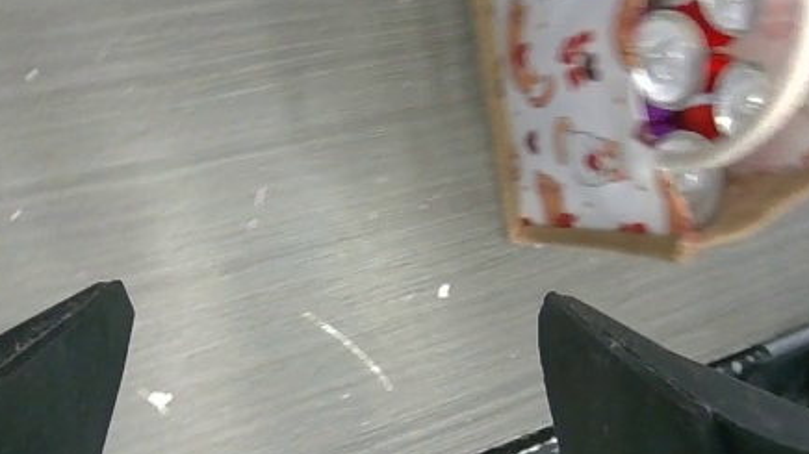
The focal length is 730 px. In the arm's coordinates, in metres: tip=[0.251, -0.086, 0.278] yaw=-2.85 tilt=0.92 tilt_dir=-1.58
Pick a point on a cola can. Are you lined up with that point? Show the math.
Cola can: pixel (667, 41)
Where the gripper would land if lowered vertically: (153, 237)
Offset right in the image: about 0.255 m
Offset up in the image: about 0.110 m
Image right, in the arm's axes = (cos(yaw), sin(yaw)) = (cos(-2.85), sin(-2.85)) = (-0.958, -0.287)
Image up, in the arm's axes = (-sin(yaw), cos(yaw)) = (0.287, -0.958)
Move = offset right * image right + offset up * image up = 0.255 * (-0.958, -0.287) + 0.110 * (0.287, -0.958) = (-0.213, -0.179) m
Goal = tip + move = (0.251, -0.086) + (-0.213, -0.179) = (0.038, -0.265) m
Distance to move = sqrt((-0.213)^2 + (-0.179)^2) = 0.278 m
Lined up (within 0.02 m)? 0.278 >= 0.02, so no
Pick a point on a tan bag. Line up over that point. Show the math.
Tan bag: pixel (585, 184)
Where the gripper would land if lowered vertically: (153, 237)
Offset right in the image: about 0.233 m
Offset up in the image: about 0.033 m
Image right, in the arm's axes = (cos(yaw), sin(yaw)) = (cos(-2.85), sin(-2.85)) = (-0.958, -0.287)
Image up, in the arm's axes = (-sin(yaw), cos(yaw)) = (0.287, -0.958)
Move = offset right * image right + offset up * image up = 0.233 * (-0.958, -0.287) + 0.033 * (0.287, -0.958) = (-0.214, -0.098) m
Goal = tip + move = (0.251, -0.086) + (-0.214, -0.098) = (0.037, -0.184) m
Distance to move = sqrt((-0.214)^2 + (-0.098)^2) = 0.235 m
Lined up already (within 0.02 m)? 0.235 >= 0.02, so no
